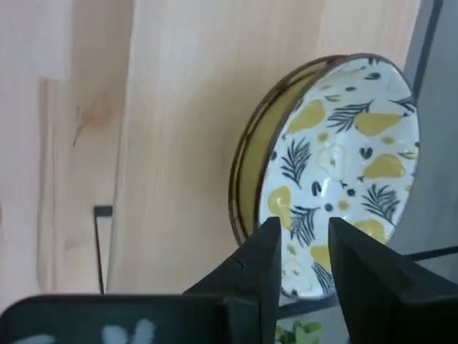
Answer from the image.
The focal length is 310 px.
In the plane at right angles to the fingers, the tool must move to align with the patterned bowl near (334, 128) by 0.023 meters to the right and 0.018 meters up.
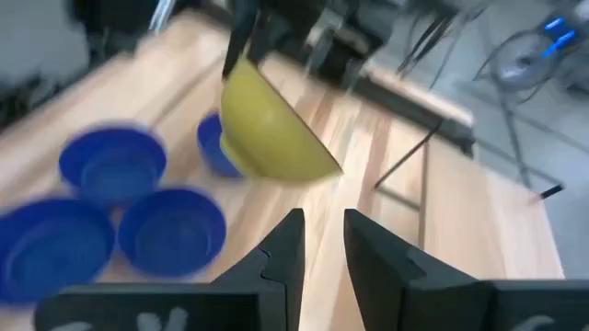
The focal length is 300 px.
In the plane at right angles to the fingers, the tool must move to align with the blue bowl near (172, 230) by 0.169 meters to the left and 0.153 meters down.
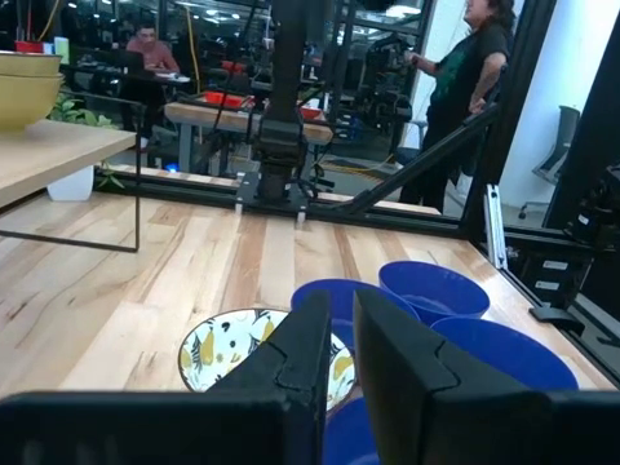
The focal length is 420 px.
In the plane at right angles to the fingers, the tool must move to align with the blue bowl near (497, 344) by 0.176 meters to the right and 0.182 meters down.
